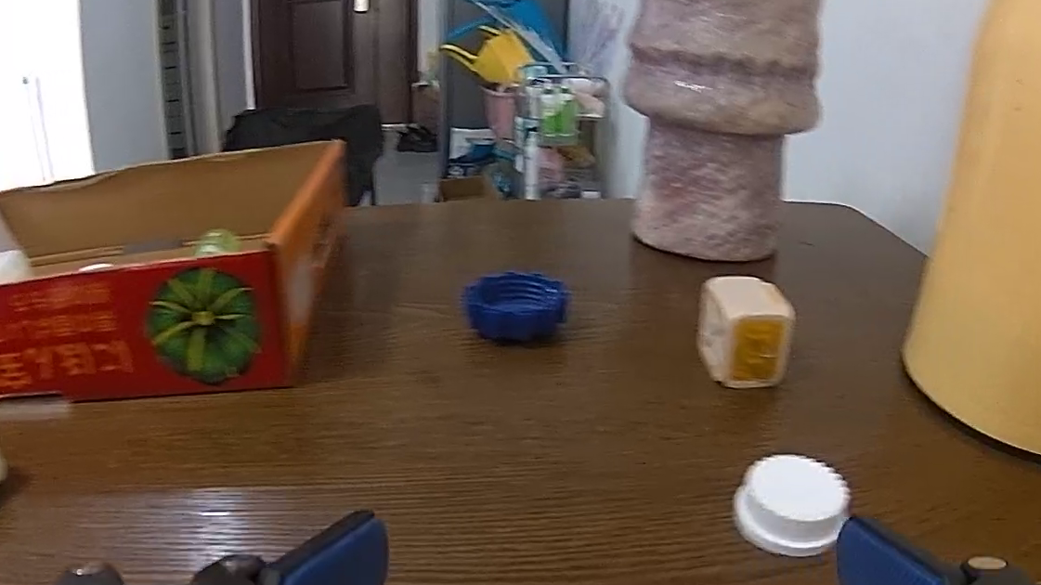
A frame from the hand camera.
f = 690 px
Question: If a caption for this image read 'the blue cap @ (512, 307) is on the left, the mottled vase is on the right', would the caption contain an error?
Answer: No

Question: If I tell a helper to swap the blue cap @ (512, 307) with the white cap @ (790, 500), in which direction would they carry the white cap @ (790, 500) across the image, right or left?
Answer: Left

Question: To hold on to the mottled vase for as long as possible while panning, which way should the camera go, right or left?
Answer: Right

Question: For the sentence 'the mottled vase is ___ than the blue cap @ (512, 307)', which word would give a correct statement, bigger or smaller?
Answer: Bigger

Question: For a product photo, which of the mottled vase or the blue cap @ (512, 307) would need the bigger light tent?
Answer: The mottled vase

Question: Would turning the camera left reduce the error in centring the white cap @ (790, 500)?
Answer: No

